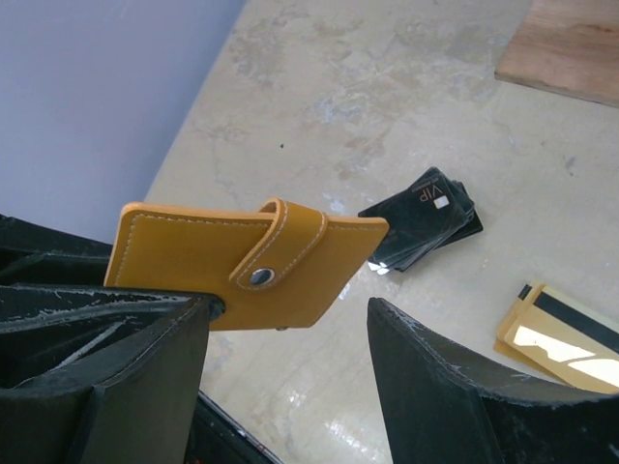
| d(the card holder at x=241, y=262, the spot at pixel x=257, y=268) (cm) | 0.7 |
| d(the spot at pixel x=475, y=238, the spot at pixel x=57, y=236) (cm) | 34.1 |
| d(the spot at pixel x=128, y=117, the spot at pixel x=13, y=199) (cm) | 18.4 |
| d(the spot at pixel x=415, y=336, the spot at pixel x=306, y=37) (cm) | 52.0 |
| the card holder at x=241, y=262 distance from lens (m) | 0.151 |
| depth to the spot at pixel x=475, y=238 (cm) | 38.8 |
